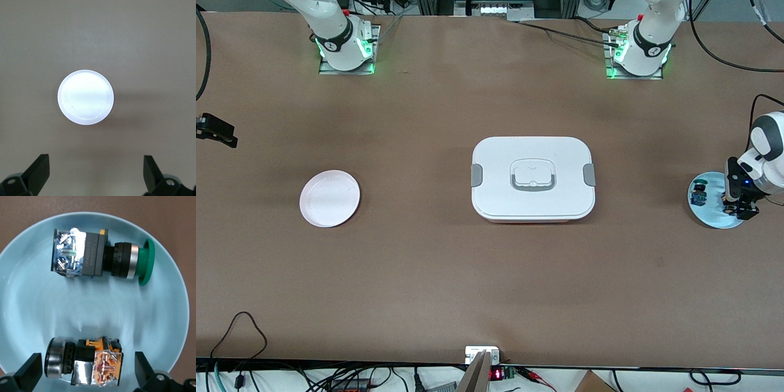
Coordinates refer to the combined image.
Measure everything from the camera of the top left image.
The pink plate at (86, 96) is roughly 186 mm across.
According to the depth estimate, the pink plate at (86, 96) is 540 mm from the camera.
